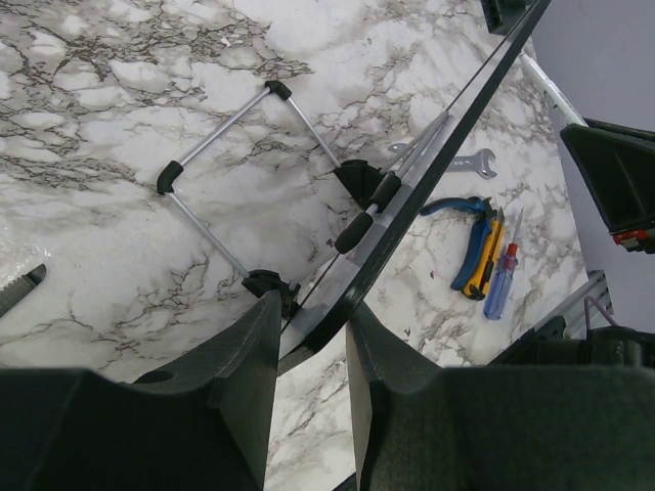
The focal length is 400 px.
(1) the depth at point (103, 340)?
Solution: Around 0.255m.
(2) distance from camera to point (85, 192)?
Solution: Point (85, 192) sits about 0.258m away.
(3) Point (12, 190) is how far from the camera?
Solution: It's about 0.235m away.
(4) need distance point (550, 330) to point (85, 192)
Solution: It comes to 0.639m.
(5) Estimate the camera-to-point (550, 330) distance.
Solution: Close to 0.620m.
